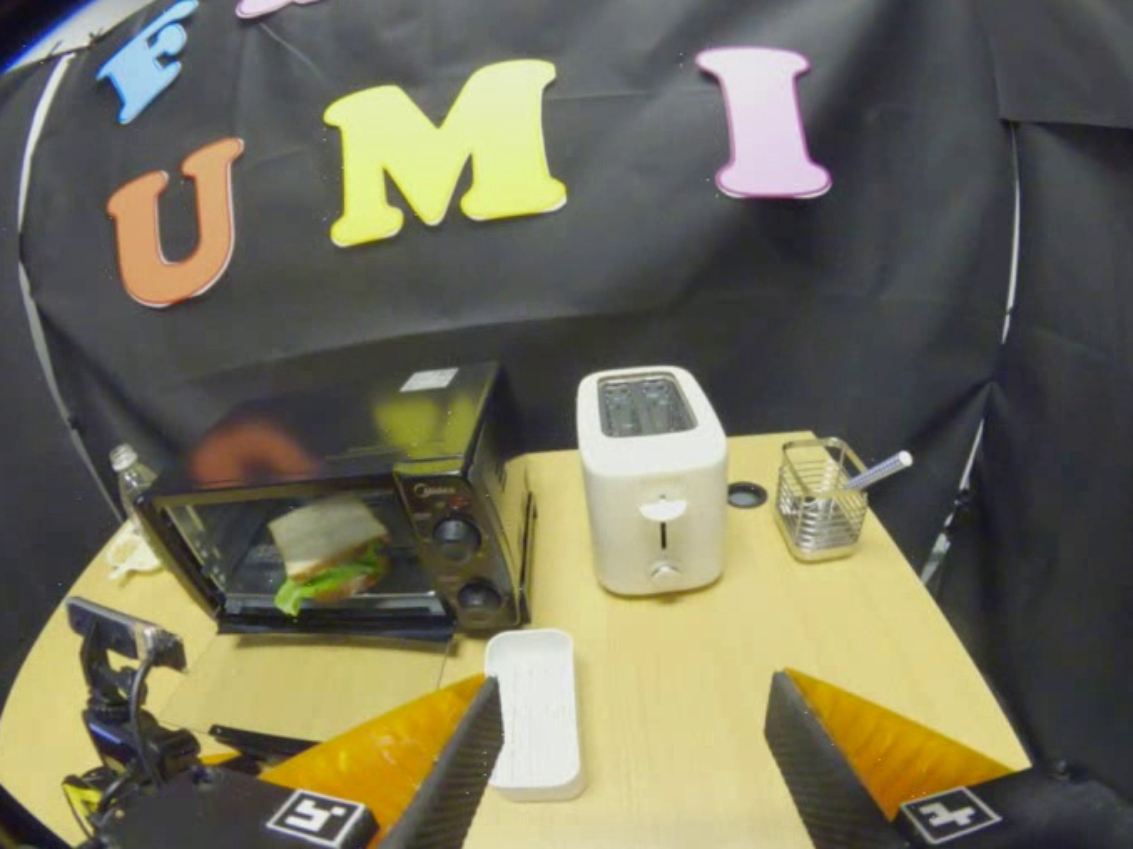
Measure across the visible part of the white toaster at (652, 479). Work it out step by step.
True size ≈ 11.8 cm
Edge pixels: (585, 488), (726, 470)
Size in pixels = √((726 - 585)² + (488 - 470)²) = 142 px
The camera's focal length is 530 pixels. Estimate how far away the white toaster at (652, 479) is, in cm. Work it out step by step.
Distance from the camera = focal length · true size / size in pixels = 530 · 11.8 / 142 = 44.0 cm
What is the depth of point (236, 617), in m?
0.425
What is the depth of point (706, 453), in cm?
42.7
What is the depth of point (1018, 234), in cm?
61.2
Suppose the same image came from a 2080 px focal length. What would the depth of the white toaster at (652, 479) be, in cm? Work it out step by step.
Distance from the camera = focal length · true size / size in pixels = 2080 · 11.8 / 142 = 172.8 cm
